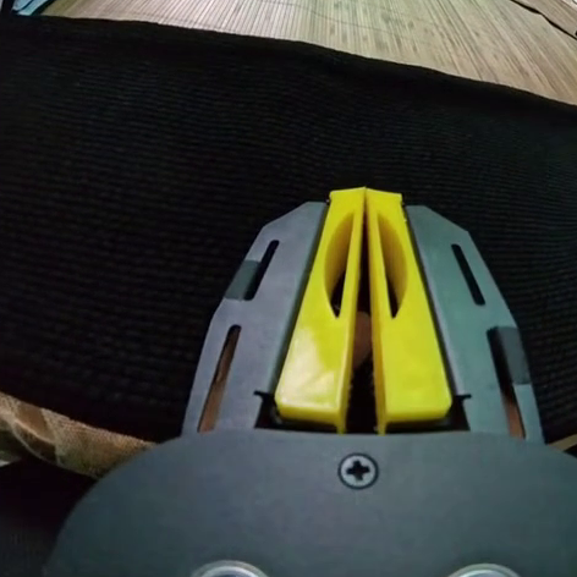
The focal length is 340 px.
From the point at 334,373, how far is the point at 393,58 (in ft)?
1.062

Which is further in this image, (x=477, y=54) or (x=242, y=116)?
(x=477, y=54)

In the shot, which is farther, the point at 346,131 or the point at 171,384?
the point at 346,131

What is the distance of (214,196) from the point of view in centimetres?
17.1

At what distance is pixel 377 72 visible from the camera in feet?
0.738

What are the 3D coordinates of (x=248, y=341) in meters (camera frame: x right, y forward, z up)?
(-0.009, 0.080, -0.012)

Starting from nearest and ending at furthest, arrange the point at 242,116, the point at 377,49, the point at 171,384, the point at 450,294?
the point at 450,294
the point at 171,384
the point at 242,116
the point at 377,49

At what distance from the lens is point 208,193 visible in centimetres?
17.1

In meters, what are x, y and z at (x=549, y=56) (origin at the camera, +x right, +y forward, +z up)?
(0.467, 0.403, 0.401)

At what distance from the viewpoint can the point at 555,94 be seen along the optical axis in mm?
337

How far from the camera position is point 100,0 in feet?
0.756

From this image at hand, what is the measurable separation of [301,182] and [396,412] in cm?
14.3

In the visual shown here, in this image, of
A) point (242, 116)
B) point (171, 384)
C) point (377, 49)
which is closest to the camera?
point (171, 384)

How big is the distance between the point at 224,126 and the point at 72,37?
0.148 metres

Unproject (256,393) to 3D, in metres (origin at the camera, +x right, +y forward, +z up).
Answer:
(-0.007, 0.073, -0.022)

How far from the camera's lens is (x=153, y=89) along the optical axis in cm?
18.7

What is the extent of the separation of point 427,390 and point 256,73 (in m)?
0.221

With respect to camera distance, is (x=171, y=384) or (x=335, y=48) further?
(x=335, y=48)

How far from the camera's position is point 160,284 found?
151mm

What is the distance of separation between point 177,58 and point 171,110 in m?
0.052

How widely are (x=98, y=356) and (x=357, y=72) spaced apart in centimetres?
24.5

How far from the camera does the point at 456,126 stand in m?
0.228

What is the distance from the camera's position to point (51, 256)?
14.6 cm
